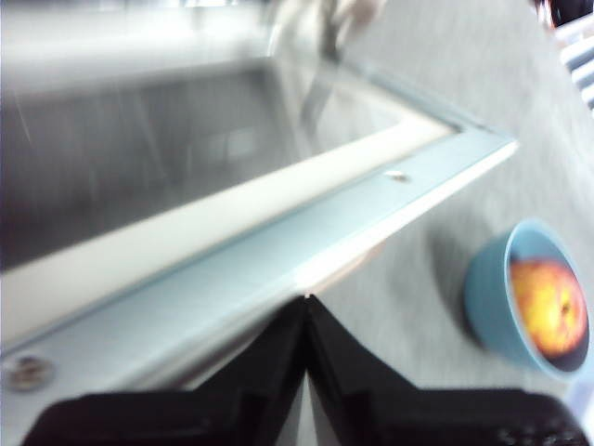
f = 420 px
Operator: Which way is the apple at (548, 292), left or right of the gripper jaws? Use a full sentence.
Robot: The lateral correction needed for the apple at (548, 292) is to the right.
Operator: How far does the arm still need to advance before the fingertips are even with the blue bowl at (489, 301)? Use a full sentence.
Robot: The along-axis distance from the fingertips to the blue bowl at (489, 301) works out to 17cm.
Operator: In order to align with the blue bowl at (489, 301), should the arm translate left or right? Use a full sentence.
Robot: Aligning the TCP with the blue bowl at (489, 301) requires a shift to the right.
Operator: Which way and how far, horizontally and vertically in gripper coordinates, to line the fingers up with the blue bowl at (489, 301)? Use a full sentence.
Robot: The alignment correction needed for the blue bowl at (489, 301) in the end effector's frame is 14cm to the right and 9cm down.
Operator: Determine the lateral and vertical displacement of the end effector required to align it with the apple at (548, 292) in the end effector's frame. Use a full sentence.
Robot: In gripper coordinates, pointing the fingers straight at the apple at (548, 292) calls for a shift of 19cm to the right and 9cm down.
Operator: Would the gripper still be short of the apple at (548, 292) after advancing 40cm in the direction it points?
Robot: No.
